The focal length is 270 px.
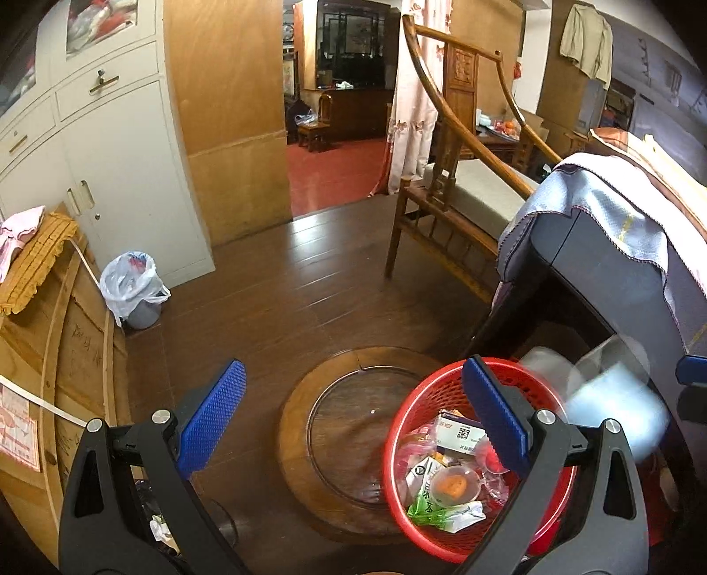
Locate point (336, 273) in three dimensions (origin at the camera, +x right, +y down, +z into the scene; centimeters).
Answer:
(-7.6, -4.1, 116.9)

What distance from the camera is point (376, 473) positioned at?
1.047 feet

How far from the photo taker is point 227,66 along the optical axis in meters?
0.829

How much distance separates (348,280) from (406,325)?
0.314m

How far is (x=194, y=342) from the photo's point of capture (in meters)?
0.851

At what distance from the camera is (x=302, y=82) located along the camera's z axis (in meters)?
2.814

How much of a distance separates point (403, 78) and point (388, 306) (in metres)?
1.342

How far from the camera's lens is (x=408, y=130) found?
154.5 centimetres

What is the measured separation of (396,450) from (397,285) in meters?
0.963

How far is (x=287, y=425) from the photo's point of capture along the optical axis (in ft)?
1.161

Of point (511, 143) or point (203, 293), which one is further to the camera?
point (511, 143)

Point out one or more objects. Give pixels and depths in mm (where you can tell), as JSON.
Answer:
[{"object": "wooden chair", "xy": [460, 186], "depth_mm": 697}, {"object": "red mesh basket", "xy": [416, 398]}, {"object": "white cabinet", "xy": [110, 155]}, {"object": "white bag", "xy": [132, 288], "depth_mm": 732}, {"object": "round wooden tray", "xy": [354, 438], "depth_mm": 354}]

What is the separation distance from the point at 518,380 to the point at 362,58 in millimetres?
4044

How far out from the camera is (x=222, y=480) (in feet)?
1.794

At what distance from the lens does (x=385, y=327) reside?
0.977 m

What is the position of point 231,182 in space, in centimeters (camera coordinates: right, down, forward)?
(-63.6, -51.6, 123.4)

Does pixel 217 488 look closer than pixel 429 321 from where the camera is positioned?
Yes

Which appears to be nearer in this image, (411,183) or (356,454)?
(356,454)
